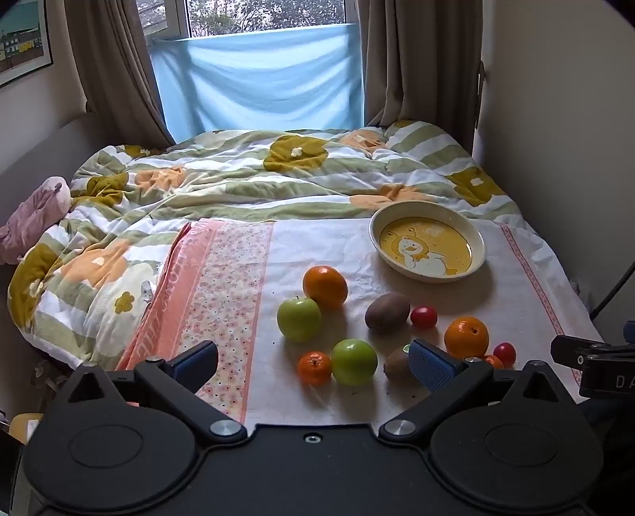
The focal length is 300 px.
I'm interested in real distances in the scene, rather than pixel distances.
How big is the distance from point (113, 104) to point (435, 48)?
1680 mm

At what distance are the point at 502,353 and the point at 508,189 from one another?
1178 mm

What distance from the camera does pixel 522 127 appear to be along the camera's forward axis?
904mm

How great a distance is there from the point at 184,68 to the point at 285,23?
60.8 centimetres

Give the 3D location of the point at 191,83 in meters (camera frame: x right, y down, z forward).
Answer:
(-0.687, -1.085, 1.317)

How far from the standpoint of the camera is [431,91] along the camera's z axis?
1.14 metres

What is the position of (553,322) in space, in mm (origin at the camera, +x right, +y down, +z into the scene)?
(364, 72, 336)

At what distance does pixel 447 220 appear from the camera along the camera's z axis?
49.4cm

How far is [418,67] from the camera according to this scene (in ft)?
3.40

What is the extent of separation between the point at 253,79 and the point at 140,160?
0.74 meters

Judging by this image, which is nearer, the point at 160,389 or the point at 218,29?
the point at 160,389

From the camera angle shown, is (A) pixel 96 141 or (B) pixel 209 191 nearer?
(B) pixel 209 191

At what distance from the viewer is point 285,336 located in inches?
13.76

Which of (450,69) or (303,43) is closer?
(450,69)

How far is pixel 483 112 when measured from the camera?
1170mm

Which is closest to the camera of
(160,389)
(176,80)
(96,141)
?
(160,389)

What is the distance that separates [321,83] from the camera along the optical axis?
137.2 centimetres

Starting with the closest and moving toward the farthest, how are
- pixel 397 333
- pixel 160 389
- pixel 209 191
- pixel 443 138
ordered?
pixel 160 389
pixel 397 333
pixel 209 191
pixel 443 138

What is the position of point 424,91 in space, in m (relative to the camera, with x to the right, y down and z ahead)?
(0.526, -0.868, 1.125)

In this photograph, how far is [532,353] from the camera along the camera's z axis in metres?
0.31

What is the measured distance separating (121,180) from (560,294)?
4.698ft

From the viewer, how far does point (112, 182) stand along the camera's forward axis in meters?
0.99

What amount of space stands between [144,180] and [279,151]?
1.889ft
